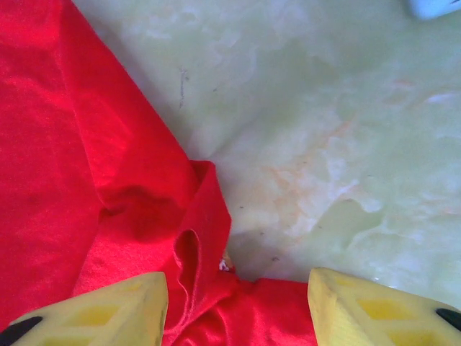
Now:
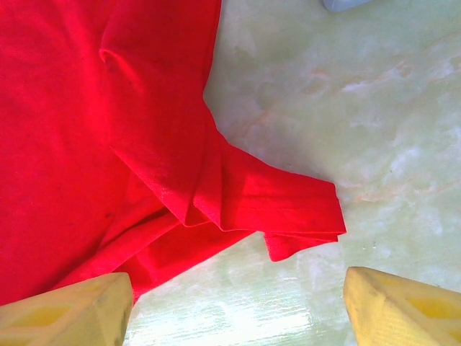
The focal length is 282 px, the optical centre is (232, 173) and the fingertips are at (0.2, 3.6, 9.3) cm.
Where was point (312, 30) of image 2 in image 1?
[396, 39]
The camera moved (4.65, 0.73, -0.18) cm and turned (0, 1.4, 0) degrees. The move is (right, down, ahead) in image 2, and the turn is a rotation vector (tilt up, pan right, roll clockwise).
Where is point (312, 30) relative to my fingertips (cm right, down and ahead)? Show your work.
Same point in image 1: (396, 39)
Lens distortion: small
With the camera's turn undone = (396, 39) rotated by (0, -1.4, 0) degrees = (387, 41)
Shift in x = 387 - 312 = 75 px
Pixels from centre = 387 - 232 = 155 px
Depth = (focal length * move right - pixels from centre * move ahead) / shift = (282 * 4.65 - 155 * (-0.18)) / 75 = (1311.3 - (-27.9)) / 75 = 1339.2 / 75 = 17.9 cm
Right of the camera: about 5.2 cm
Down from the camera: about -9.2 cm
Offset = (right, down, depth) - fingertips = (5.2, -9.2, 17.9) - (0.2, 3.6, 9.3) = (5.0, -12.8, 8.6) cm
Would closing now pinch that exact spot? no
